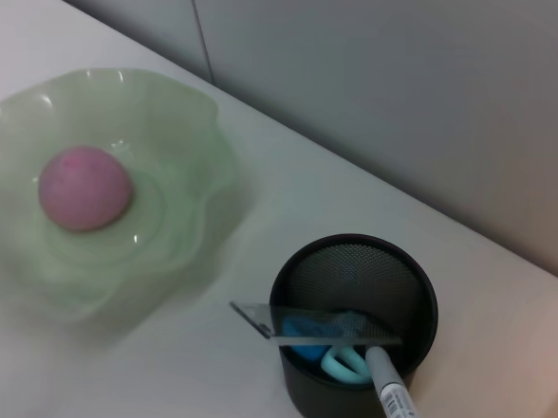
Of point (360, 342) and point (548, 274), the camera is farther from point (548, 274).
Seen from the camera, point (226, 334) lies at a depth of 391 millimetres.
Point (226, 48) lies at roughly 496 millimetres from the camera.
Point (257, 385) has a depth from the camera of 370 millimetres.
Between point (75, 16) and point (500, 270), the one lying at greater depth is point (75, 16).
